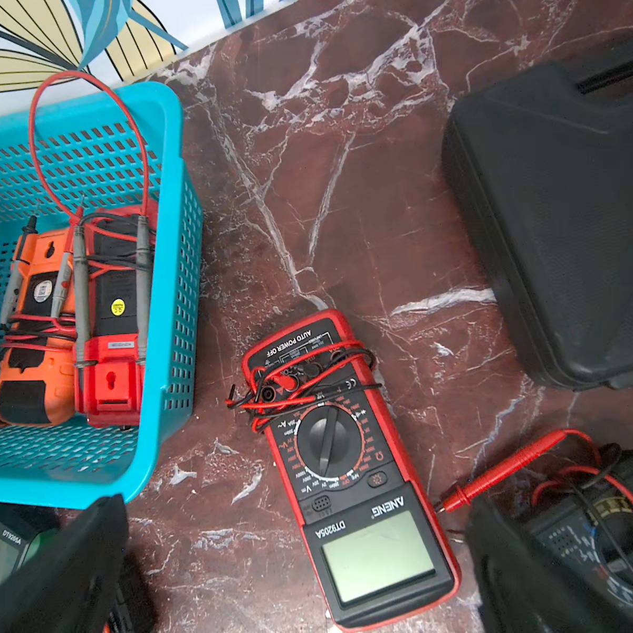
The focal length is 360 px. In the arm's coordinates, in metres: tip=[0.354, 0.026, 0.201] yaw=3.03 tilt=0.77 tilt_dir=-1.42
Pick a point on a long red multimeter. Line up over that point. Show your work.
Long red multimeter: pixel (346, 482)
Spot straight below the gripper: (348, 456)
Error right in the image ≈ -0.001 m
Error up in the image ≈ -0.015 m
Image right, in the arm's axes = (cos(yaw), sin(yaw)) = (cos(3.03), sin(3.03)) = (-0.994, 0.111)
Image up, in the arm's axes = (-sin(yaw), cos(yaw)) = (-0.111, -0.994)
Move = error right × image right + error up × image up = -0.001 × (-0.994, 0.111) + (-0.015) × (-0.111, -0.994) = (0.003, 0.015) m
Target = tip + move = (0.354, 0.026) + (0.003, 0.015) = (0.357, 0.041) m
Length of the move = √(0.003² + 0.015²) = 0.015 m
Lined up to begin with (within 0.02 m)? 0.015 < 0.02, so yes
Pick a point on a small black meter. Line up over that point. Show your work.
Small black meter: pixel (626, 536)
Spot straight below the gripper: (348, 456)
Error right in the image ≈ 0.150 m
Error up in the image ≈ -0.033 m
Image right, in the arm's axes = (cos(yaw), sin(yaw)) = (cos(3.03), sin(3.03)) = (-0.994, 0.111)
Image up, in the arm's axes = (-sin(yaw), cos(yaw)) = (-0.111, -0.994)
Move = error right × image right + error up × image up = 0.150 × (-0.994, 0.111) + (-0.033) × (-0.111, -0.994) = (-0.145, 0.049) m
Target = tip + move = (0.354, 0.026) + (-0.145, 0.049) = (0.209, 0.075) m
Length of the move = √((-0.145)² + 0.049²) = 0.153 m
Lined up to begin with (within 0.02 m)? 0.153 ≥ 0.02, so no
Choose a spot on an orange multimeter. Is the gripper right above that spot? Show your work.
Orange multimeter: pixel (33, 329)
Spot straight below the gripper: (348, 456)
Error right in the image ≈ -0.264 m
Error up in the image ≈ 0.089 m
Image right, in the arm's axes = (cos(yaw), sin(yaw)) = (cos(3.03), sin(3.03)) = (-0.994, 0.111)
Image up, in the arm's axes = (-sin(yaw), cos(yaw)) = (-0.111, -0.994)
Move = error right × image right + error up × image up = -0.264 × (-0.994, 0.111) + 0.089 × (-0.111, -0.994) = (0.253, -0.118) m
Target = tip + move = (0.354, 0.026) + (0.253, -0.118) = (0.607, -0.092) m
Length of the move = √(0.253² + (-0.118)²) = 0.279 m
Lined up (within 0.02 m)? 0.279 ≥ 0.02, so no
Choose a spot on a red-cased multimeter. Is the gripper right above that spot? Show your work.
Red-cased multimeter: pixel (113, 307)
Spot straight below the gripper: (348, 456)
Error right in the image ≈ -0.181 m
Error up in the image ≈ 0.101 m
Image right, in the arm's axes = (cos(yaw), sin(yaw)) = (cos(3.03), sin(3.03)) = (-0.994, 0.111)
Image up, in the arm's axes = (-sin(yaw), cos(yaw)) = (-0.111, -0.994)
Move = error right × image right + error up × image up = -0.181 × (-0.994, 0.111) + 0.101 × (-0.111, -0.994) = (0.169, -0.120) m
Target = tip + move = (0.354, 0.026) + (0.169, -0.120) = (0.523, -0.094) m
Length of the move = √(0.169² + (-0.120)²) = 0.207 m
Lined up (within 0.02 m)? 0.207 ≥ 0.02, so no
